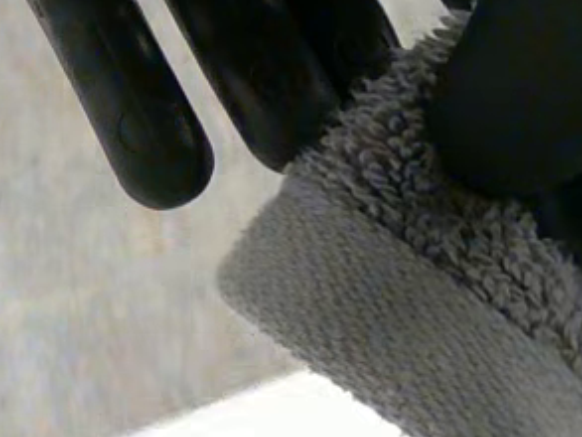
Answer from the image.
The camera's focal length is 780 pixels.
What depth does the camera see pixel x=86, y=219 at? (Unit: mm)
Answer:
595
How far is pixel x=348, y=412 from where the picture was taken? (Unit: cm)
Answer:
54.8
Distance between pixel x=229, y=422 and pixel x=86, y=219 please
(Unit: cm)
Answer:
18.3
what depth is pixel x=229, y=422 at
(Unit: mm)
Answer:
592
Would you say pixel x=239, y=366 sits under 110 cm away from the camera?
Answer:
yes
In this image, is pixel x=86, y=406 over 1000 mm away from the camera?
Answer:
no
